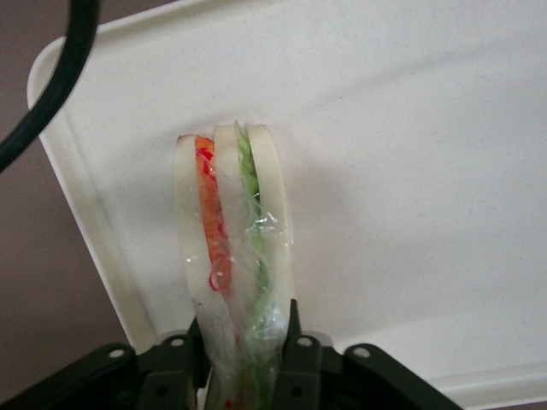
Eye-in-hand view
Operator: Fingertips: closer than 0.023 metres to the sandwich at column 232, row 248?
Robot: No.
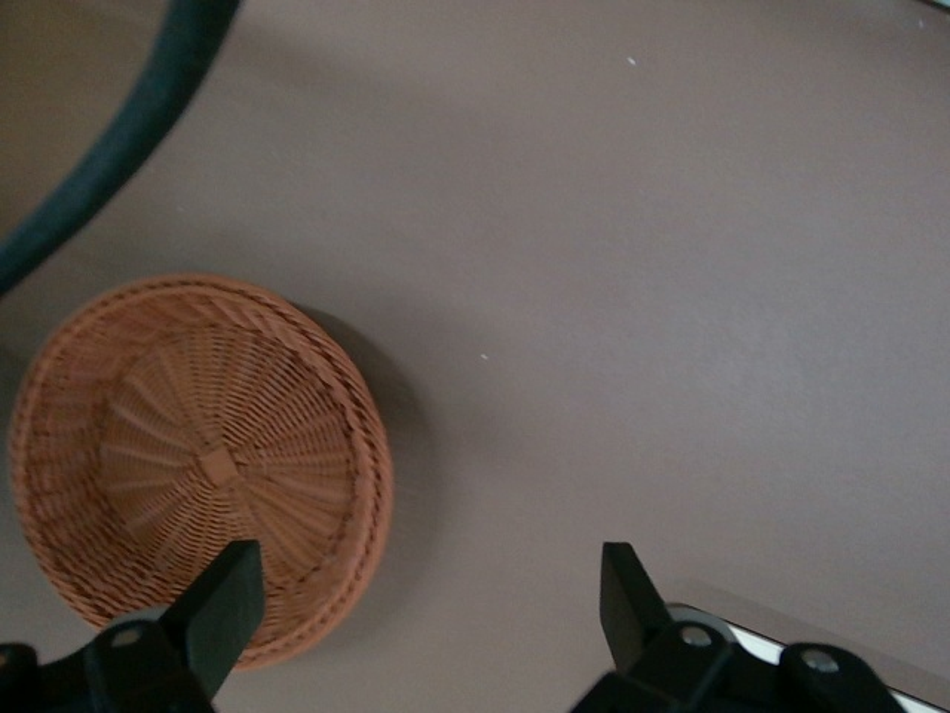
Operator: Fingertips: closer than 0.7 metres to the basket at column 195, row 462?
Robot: Yes.
